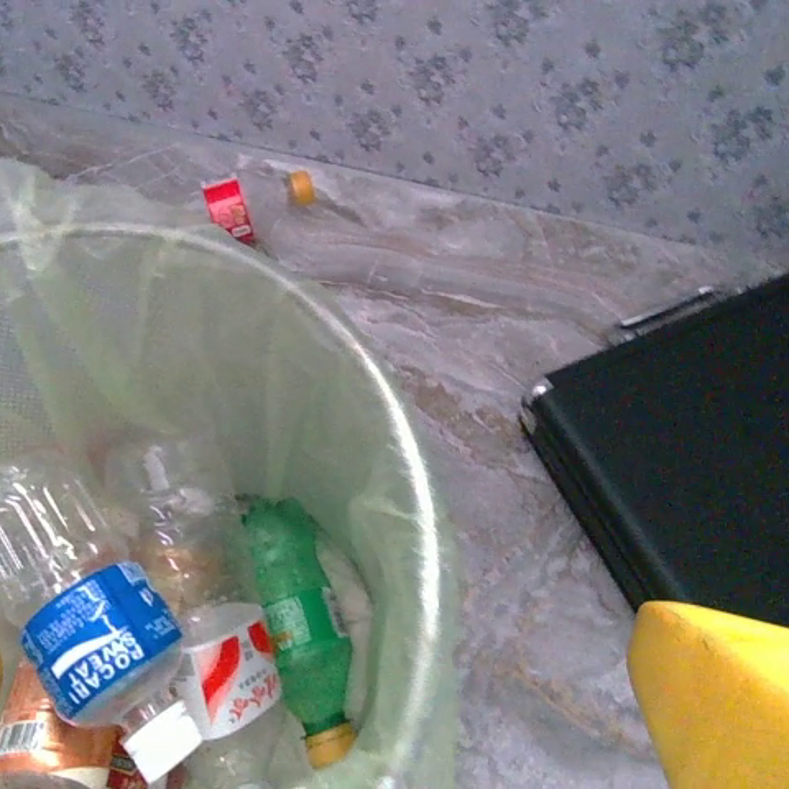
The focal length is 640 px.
Which side of the image is free of the flat black box @ column 717, row 436, right or left? -> left
Pushing it toward the image centre, which direction does the flat black box @ column 717, row 436 go: right or left? -> left
